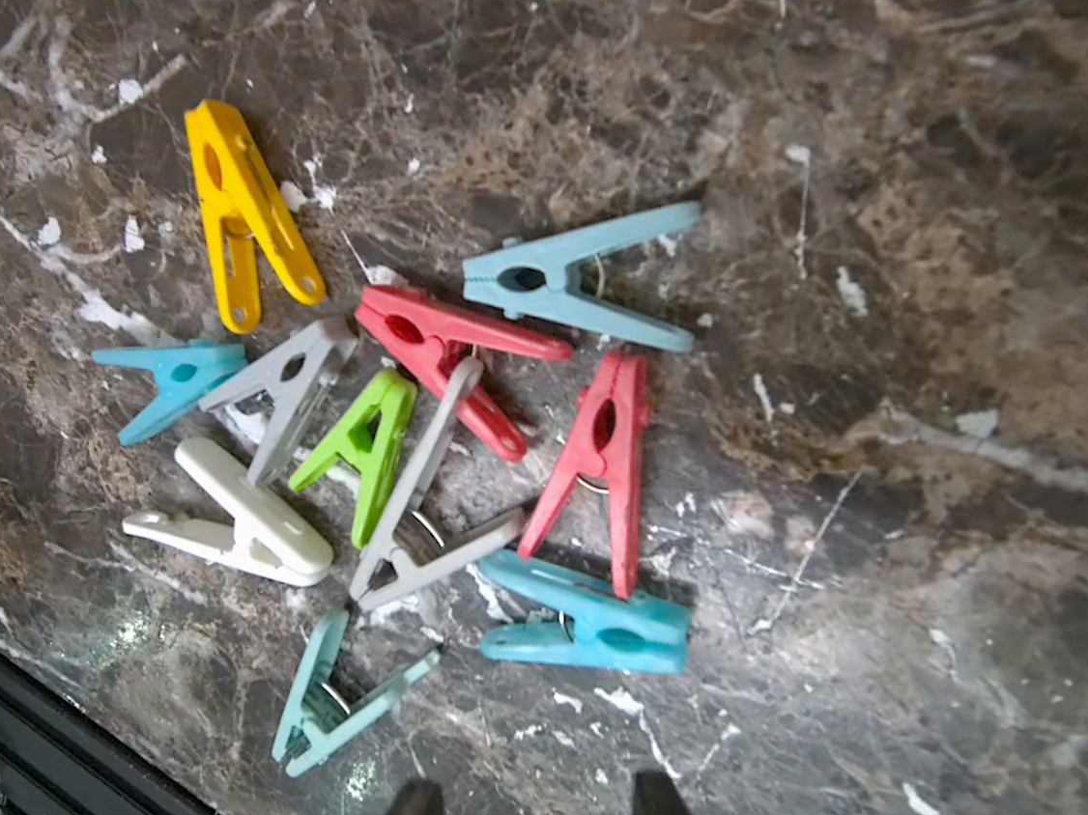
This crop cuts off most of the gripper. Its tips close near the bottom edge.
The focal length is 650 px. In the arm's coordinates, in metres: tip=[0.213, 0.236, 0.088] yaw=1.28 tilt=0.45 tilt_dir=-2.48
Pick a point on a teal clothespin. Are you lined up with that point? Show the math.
Teal clothespin: at (624, 636)
Spot straight below the gripper: (642, 607)
Offset right in the image ≈ -0.005 m
Offset up in the image ≈ -0.010 m
Image right, in the arm's axes = (cos(yaw), sin(yaw)) = (cos(1.28), sin(1.28)) = (0.287, 0.958)
Image up, in the arm's axes = (-sin(yaw), cos(yaw)) = (-0.958, 0.287)
Move = offset right × image right + offset up × image up = -0.005 × (0.287, 0.958) + (-0.010) × (-0.958, 0.287) = (0.008, -0.008) m
New position = tip + move = (0.213, 0.236) + (0.008, -0.008) = (0.221, 0.228) m
Distance to move = √(0.008² + (-0.008)²) = 0.011 m
Lined up (within 0.02 m)? 0.011 < 0.02, so yes
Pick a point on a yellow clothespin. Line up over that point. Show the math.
Yellow clothespin: at (243, 210)
Spot straight below the gripper: (642, 607)
Offset right in the image ≈ -0.110 m
Offset up in the image ≈ 0.089 m
Image right, in the arm's axes = (cos(yaw), sin(yaw)) = (cos(1.28), sin(1.28)) = (0.287, 0.958)
Image up, in the arm's axes = (-sin(yaw), cos(yaw)) = (-0.958, 0.287)
Move = offset right × image right + offset up × image up = -0.110 × (0.287, 0.958) + 0.089 × (-0.958, 0.287) = (-0.117, -0.080) m
New position = tip + move = (0.213, 0.236) + (-0.117, -0.080) = (0.096, 0.156) m
Distance to move = √((-0.117)² + (-0.080)²) = 0.142 m
Already lined up (within 0.02 m)? 0.142 ≥ 0.02, so no
